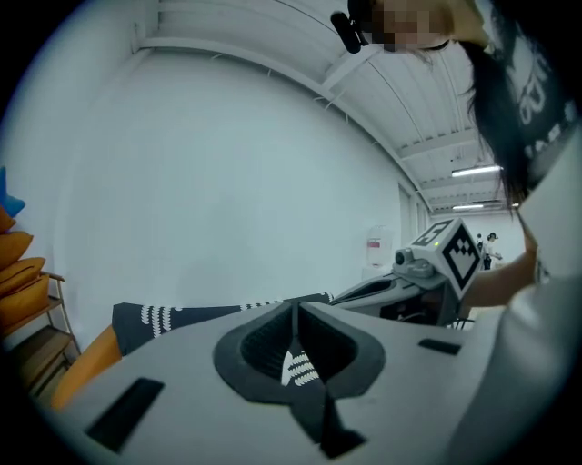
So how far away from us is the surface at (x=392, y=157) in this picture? 205 centimetres.
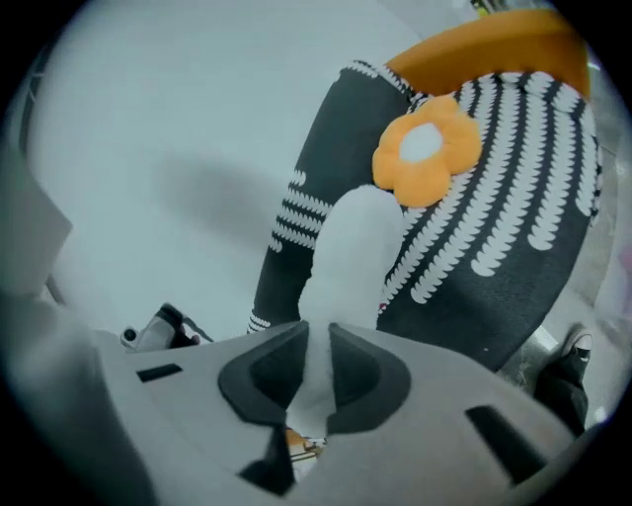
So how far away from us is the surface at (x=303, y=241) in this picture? 56 centimetres.
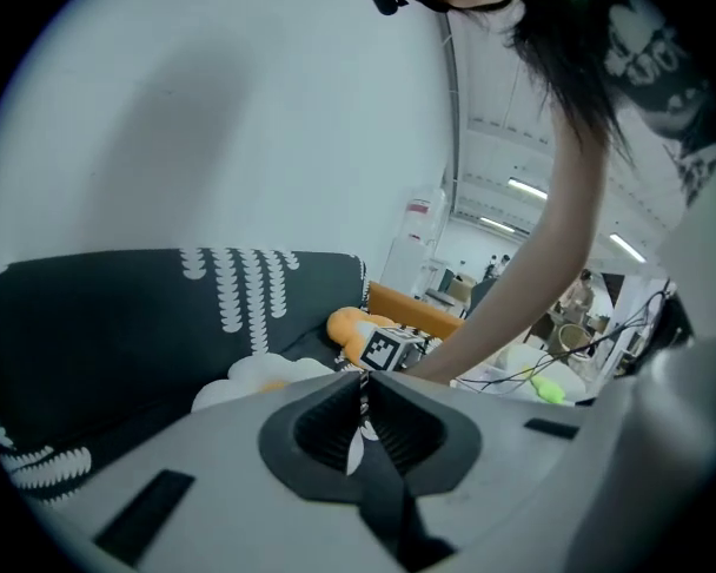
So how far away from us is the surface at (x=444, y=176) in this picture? 307 centimetres.
